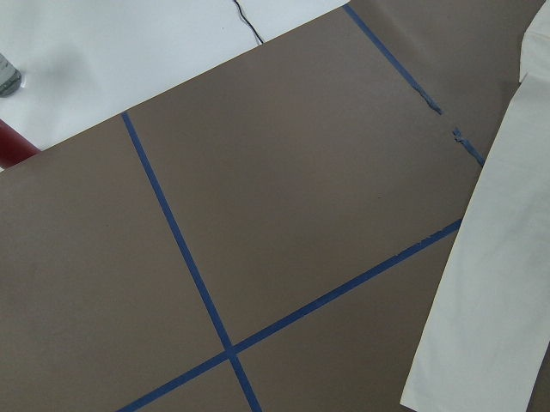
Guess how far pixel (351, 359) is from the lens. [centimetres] I'd say 45.7 centimetres.
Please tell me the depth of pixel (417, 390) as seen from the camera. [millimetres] About 436 millimetres.
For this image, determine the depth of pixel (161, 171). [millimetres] 575 millimetres or so.
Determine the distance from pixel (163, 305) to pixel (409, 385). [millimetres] That's roughly 303 millimetres.
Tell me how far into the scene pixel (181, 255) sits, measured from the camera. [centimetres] 52.4 centimetres from the camera.
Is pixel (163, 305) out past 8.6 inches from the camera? yes
